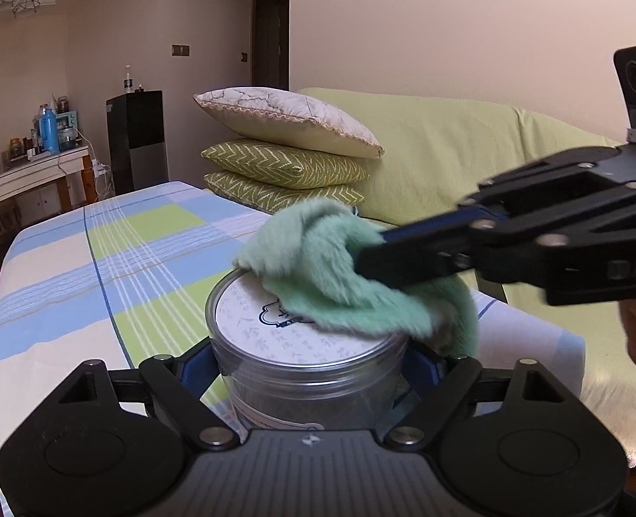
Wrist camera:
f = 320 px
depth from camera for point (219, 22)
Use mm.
Looks like 1970 mm.
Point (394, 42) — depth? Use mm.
About 1047 mm from the camera.
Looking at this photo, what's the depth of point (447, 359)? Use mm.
The camera is 106 mm from point (447, 359).
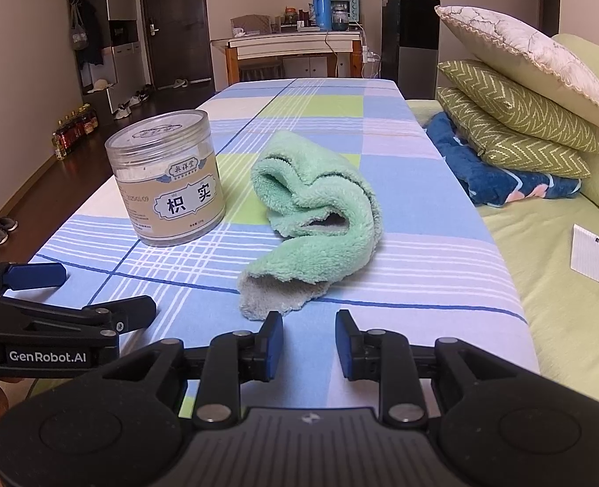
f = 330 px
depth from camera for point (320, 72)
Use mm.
Looks like 3043 mm.
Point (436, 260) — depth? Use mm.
About 215 mm from the camera.
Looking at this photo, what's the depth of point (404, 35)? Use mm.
The camera is 1737 mm from point (404, 35).
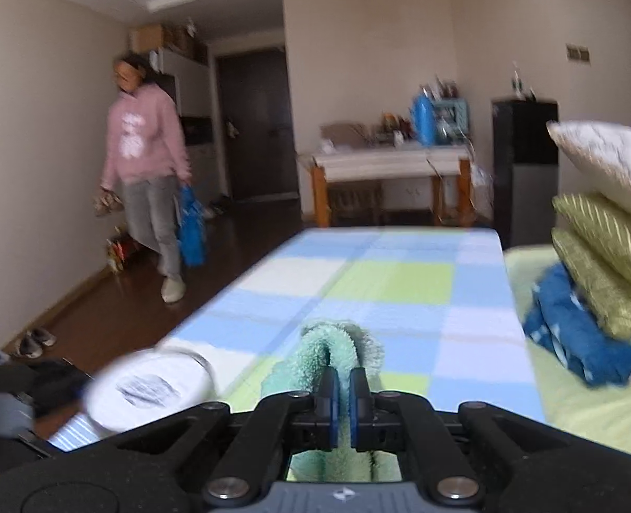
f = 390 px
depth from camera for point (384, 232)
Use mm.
Looks like 776 mm.
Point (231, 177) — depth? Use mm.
About 4748 mm from the camera.
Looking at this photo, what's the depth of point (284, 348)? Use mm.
The camera is 407 mm from point (284, 348).
